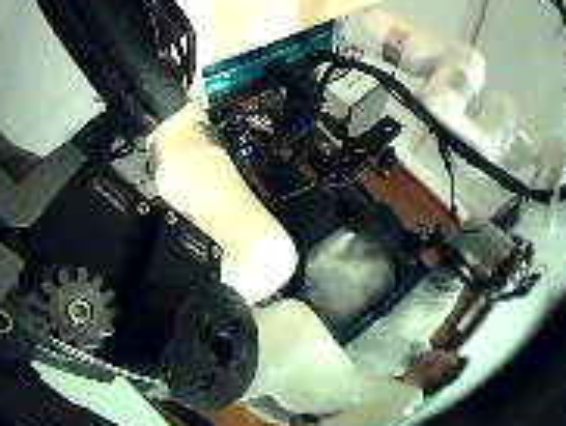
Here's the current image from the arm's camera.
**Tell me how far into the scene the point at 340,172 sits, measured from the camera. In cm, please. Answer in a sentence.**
Relative to the camera, the point at 340,172 sits at a depth of 33.0 cm.

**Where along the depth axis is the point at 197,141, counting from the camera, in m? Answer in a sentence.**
Looking through the camera, the point at 197,141 is about 0.256 m away.

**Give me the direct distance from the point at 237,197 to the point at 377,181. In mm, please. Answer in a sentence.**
The vector from the point at 237,197 to the point at 377,181 has a length of 1676 mm.

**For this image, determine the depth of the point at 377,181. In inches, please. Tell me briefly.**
The point at 377,181 sits 69.5 in from the camera.

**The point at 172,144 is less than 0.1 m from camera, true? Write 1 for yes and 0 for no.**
0

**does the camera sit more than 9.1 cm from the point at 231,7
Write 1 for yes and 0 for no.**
1

